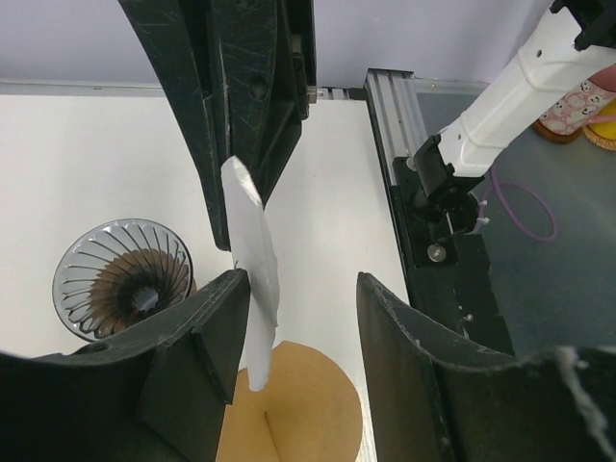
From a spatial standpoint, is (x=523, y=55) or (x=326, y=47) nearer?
(x=523, y=55)

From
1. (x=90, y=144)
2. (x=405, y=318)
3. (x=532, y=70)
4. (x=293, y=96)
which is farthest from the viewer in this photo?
(x=90, y=144)

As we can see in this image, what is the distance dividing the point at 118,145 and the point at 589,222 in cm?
80.8

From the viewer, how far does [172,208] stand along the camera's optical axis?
0.56 m

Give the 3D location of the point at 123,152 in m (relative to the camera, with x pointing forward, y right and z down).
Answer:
(0.585, -0.295, -0.128)

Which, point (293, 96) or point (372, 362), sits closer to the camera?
point (372, 362)

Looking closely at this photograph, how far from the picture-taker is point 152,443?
69mm

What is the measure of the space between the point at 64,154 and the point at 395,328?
64.1cm

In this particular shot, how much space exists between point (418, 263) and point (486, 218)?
160 millimetres

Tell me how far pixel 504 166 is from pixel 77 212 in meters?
0.71

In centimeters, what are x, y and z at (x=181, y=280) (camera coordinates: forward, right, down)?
(33.7, -11.7, 4.1)

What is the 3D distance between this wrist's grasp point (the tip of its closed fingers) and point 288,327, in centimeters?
37.7

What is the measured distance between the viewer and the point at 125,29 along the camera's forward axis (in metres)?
0.60

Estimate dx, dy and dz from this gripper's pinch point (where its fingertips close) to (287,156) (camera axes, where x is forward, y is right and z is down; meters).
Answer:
(0.055, -0.009, -0.059)

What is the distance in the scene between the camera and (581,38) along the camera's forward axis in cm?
31.1

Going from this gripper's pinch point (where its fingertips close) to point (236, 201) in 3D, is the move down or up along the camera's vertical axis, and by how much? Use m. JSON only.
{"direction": "up", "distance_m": 0.029}

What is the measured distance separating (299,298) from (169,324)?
446mm

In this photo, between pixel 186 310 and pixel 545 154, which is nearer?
pixel 186 310

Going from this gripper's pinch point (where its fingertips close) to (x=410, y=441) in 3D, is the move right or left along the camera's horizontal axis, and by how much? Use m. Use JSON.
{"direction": "right", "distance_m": 0.023}

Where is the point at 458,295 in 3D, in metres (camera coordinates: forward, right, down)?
(0.561, 0.219, 0.092)

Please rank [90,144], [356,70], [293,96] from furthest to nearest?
[356,70]
[90,144]
[293,96]

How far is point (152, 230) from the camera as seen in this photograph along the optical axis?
0.34m

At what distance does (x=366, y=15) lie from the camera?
62.9cm

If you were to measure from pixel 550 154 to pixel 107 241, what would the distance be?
760 mm

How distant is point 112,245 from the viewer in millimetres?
339

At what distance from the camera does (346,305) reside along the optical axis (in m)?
0.53

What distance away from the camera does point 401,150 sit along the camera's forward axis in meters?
0.67
